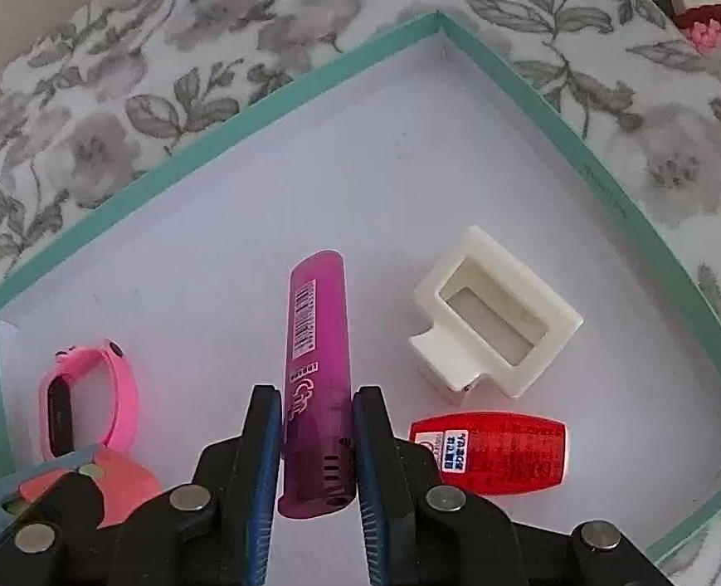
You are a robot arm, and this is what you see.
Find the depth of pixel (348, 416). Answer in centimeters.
Its depth is about 11.7 cm.
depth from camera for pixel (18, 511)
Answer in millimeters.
That's 137 mm.
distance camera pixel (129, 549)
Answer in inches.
Depth: 2.5 in.
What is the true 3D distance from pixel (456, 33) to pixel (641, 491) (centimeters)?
20.6 cm or so.
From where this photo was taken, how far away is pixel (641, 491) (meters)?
0.154 m or so.
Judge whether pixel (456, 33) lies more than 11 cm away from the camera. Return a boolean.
true
